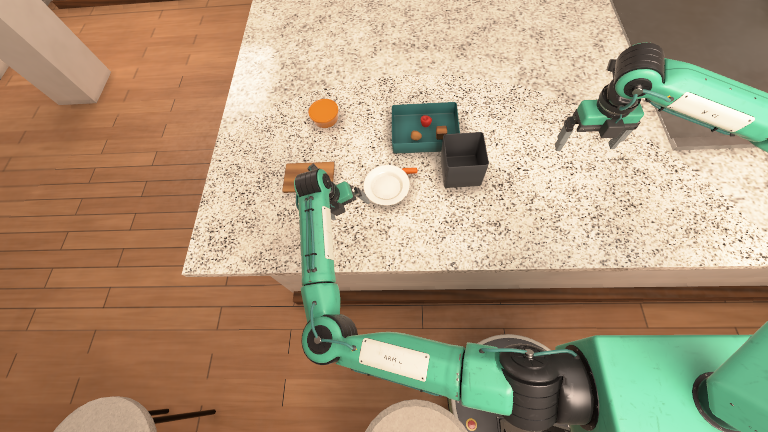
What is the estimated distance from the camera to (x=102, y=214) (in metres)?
2.45

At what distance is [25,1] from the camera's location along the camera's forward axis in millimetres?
2398

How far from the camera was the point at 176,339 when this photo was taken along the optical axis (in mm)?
2045

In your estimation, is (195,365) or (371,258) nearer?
(371,258)

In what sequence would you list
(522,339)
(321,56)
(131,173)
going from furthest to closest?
(131,173)
(522,339)
(321,56)

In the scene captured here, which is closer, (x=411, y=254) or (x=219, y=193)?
(x=411, y=254)

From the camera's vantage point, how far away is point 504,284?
1.86 meters

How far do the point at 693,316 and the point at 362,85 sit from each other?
2110 millimetres

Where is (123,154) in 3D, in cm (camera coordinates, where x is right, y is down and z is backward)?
(-198.4, -46.8, -267.2)

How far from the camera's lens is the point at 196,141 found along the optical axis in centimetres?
267.4

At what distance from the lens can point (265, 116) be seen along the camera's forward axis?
4.608ft

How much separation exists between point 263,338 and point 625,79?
2020mm

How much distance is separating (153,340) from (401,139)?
1893 millimetres

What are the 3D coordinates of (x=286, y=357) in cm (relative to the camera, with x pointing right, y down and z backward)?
(-54.4, 78.9, -195.7)

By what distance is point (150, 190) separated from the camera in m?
2.51

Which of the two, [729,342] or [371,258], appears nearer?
[729,342]

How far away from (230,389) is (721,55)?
8.866 feet

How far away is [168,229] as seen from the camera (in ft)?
7.75

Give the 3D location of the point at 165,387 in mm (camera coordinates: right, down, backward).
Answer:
(-1206, 947, -1937)

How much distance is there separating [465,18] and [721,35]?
1006mm

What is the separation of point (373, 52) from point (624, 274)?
155.7cm

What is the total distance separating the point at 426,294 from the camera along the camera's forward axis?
1959 millimetres

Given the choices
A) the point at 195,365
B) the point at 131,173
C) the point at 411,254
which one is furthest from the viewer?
the point at 131,173
